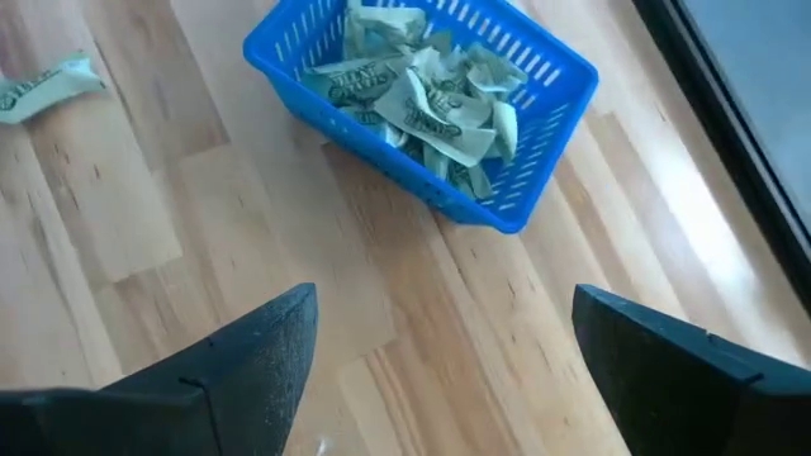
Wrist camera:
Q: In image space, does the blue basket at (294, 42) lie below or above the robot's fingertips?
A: The blue basket at (294, 42) appears above the robot's fingertips in the photo.
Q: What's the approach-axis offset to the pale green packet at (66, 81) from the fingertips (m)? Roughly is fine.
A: The pale green packet at (66, 81): 0.12 m.
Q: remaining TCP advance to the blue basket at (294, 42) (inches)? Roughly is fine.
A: 5 in more.
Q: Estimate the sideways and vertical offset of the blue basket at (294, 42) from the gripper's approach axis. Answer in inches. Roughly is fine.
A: In the tool frame, pointing the fingers straight at the blue basket at (294, 42) calls for a shift of 3 in to the left and 3 in up.
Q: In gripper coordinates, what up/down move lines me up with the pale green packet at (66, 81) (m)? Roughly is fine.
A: The up/down move of the end effector in its own frame that lines it up with the pale green packet at (66, 81) is 0.05 m up.
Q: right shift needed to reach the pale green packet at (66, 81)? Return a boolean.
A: false
